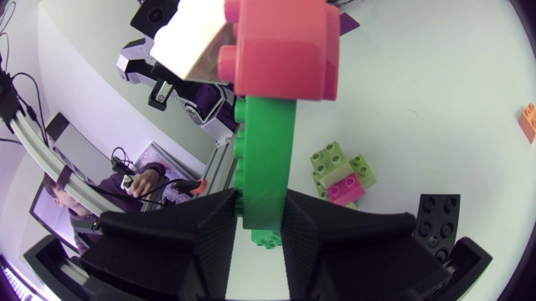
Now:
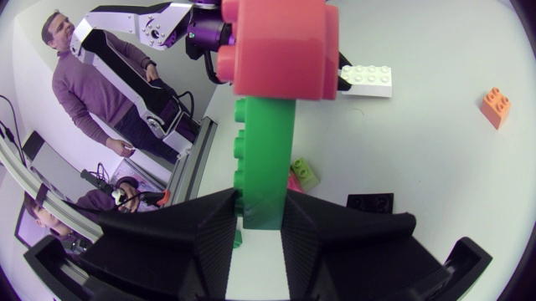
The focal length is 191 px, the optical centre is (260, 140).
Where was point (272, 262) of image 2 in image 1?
hidden
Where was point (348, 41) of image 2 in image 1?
[396, 41]
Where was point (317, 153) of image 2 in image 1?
[374, 151]
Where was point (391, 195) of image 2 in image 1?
[459, 196]
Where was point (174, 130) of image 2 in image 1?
[215, 117]
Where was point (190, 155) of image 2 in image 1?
[230, 144]
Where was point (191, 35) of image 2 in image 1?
hidden
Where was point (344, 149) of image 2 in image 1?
[401, 149]
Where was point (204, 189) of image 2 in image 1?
hidden
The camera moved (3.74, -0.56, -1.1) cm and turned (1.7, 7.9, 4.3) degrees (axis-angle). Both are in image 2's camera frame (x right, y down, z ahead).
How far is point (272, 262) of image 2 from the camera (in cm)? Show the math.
Same point in image 1: hidden, so can't triangulate
Depth ~ 17.0 cm
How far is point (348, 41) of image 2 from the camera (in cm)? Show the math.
Same point in image 1: (396, 41)
Lens distortion: too large to triangulate
Depth ~ 32.4 cm
